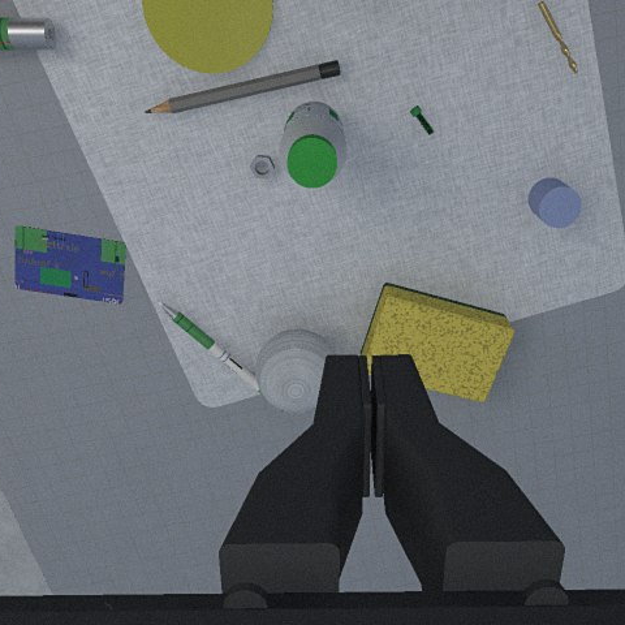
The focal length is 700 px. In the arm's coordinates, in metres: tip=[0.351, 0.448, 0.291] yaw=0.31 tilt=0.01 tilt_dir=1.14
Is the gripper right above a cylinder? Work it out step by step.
Cylinder: at (555, 202)
Going straight down, the gripper lands at: (336, 132)
Gap right in the image: about 0.165 m
Gap up in the image: about -0.060 m
Image right, in the arm's axes = (cos(yaw), sin(yaw)) = (cos(0.31), sin(0.31)) = (0.952, 0.305)
Image up, in the arm's axes = (-sin(yaw), cos(yaw)) = (-0.305, 0.952)
Move = gap right * image right + gap up * image up = 0.165 * (0.952, 0.305) + (-0.060) * (-0.305, 0.952) = (0.175, -0.007) m
New position = tip + move = (0.351, 0.448) + (0.175, -0.007) = (0.526, 0.441) m
Length of the move = sqrt(0.175^2 + (-0.007)^2) = 0.175 m
Lined up (within 0.02 m)? 0.175 >= 0.02, so no
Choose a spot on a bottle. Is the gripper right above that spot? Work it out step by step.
Bottle: at (313, 145)
Going straight down, the gripper lands at: (336, 132)
Gap right in the image: about -0.014 m
Gap up in the image: about -0.002 m
Image right, in the arm's axes = (cos(yaw), sin(yaw)) = (cos(0.31), sin(0.31)) = (0.952, 0.305)
Image up, in the arm's axes = (-sin(yaw), cos(yaw)) = (-0.305, 0.952)
Move = gap right * image right + gap up * image up = -0.014 * (0.952, 0.305) + (-0.002) * (-0.305, 0.952) = (-0.013, -0.006) m
New position = tip + move = (0.351, 0.448) + (-0.013, -0.006) = (0.338, 0.442) m
Length of the move = sqrt((-0.013)^2 + (-0.006)^2) = 0.014 m
Lined up (within 0.02 m)? 0.014 < 0.02, so yes
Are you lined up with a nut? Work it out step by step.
Nut: at (259, 173)
Going straight down, the gripper lands at: (336, 132)
Gap right in the image: about -0.057 m
Gap up in the image: about -0.044 m
Image right, in the arm's axes = (cos(yaw), sin(yaw)) = (cos(0.31), sin(0.31)) = (0.952, 0.305)
Image up, in the arm's axes = (-sin(yaw), cos(yaw)) = (-0.305, 0.952)
Move = gap right * image right + gap up * image up = -0.057 * (0.952, 0.305) + (-0.044) * (-0.305, 0.952) = (-0.041, -0.059) m
New position = tip + move = (0.351, 0.448) + (-0.041, -0.059) = (0.310, 0.389) m
Length of the move = sqrt((-0.041)^2 + (-0.059)^2) = 0.072 m
Lined up (within 0.02 m)? 0.072 >= 0.02, so no
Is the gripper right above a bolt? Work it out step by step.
Bolt: at (421, 119)
Going straight down, the gripper lands at: (336, 132)
Gap right in the image: about 0.065 m
Gap up in the image: about -0.003 m
Image right, in the arm's axes = (cos(yaw), sin(yaw)) = (cos(0.31), sin(0.31)) = (0.952, 0.305)
Image up, in the arm's axes = (-sin(yaw), cos(yaw)) = (-0.305, 0.952)
Move = gap right * image right + gap up * image up = 0.065 * (0.952, 0.305) + (-0.003) * (-0.305, 0.952) = (0.063, 0.017) m
New position = tip + move = (0.351, 0.448) + (0.063, 0.017) = (0.414, 0.465) m
Length of the move = sqrt(0.063^2 + 0.017^2) = 0.065 m
Lined up (within 0.02 m)? 0.065 >= 0.02, so no
